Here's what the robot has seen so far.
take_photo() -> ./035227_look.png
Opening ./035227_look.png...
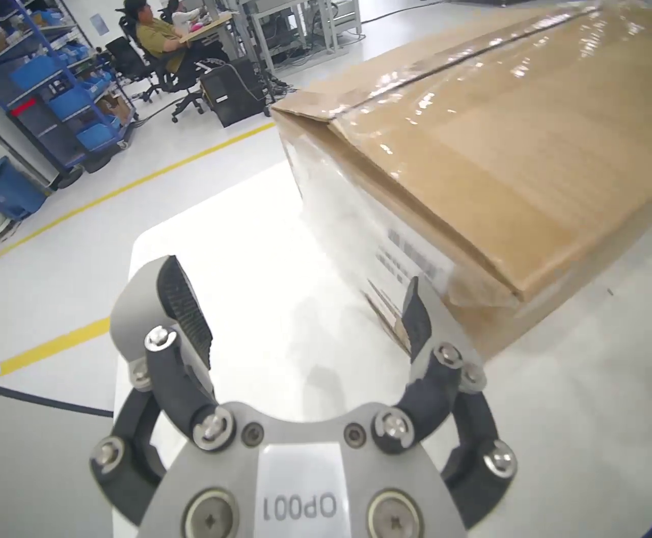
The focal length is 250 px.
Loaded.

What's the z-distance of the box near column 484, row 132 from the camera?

11.1cm.

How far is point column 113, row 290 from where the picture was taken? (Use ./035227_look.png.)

131.4cm.

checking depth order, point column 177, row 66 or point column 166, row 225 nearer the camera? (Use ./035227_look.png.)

Point column 166, row 225.

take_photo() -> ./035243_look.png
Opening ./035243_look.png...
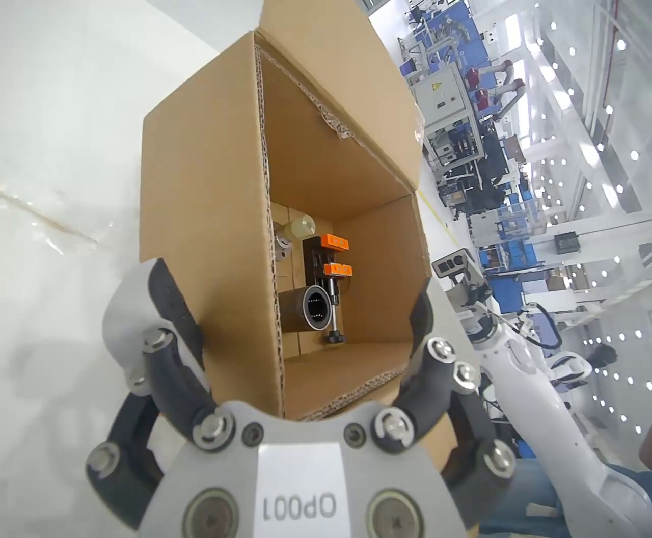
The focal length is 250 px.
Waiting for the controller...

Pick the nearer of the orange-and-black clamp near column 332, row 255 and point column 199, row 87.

Point column 199, row 87.

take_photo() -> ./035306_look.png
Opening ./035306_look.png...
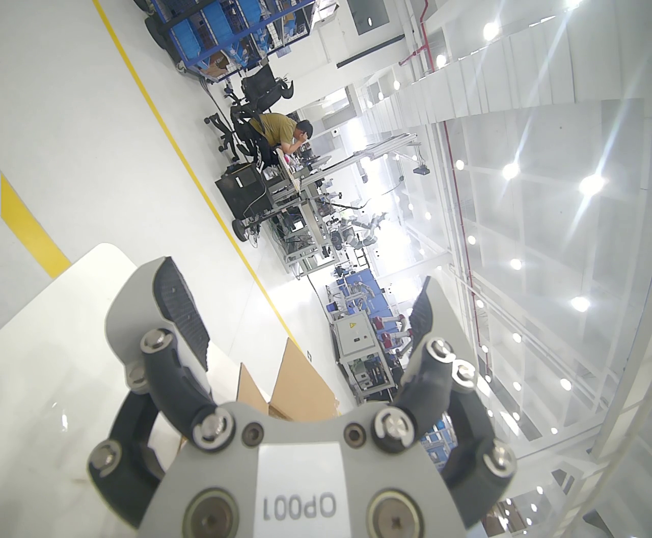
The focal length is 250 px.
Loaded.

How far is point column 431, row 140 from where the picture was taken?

531.7cm.

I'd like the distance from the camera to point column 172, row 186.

186.7cm.

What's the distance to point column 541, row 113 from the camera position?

313.6cm.

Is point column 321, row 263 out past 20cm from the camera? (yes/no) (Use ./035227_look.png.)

Yes.

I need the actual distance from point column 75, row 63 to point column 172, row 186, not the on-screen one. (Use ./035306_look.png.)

89.8cm.

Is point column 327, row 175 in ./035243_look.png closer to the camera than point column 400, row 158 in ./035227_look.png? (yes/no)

No.

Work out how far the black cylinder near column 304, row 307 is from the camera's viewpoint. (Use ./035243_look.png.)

26.8cm.

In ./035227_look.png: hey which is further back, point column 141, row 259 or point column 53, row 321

Point column 53, row 321.

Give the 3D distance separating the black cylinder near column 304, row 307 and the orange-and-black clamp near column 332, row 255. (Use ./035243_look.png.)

15.5cm.

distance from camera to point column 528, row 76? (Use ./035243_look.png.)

460.2cm.

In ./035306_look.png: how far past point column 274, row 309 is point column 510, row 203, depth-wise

149.8cm.

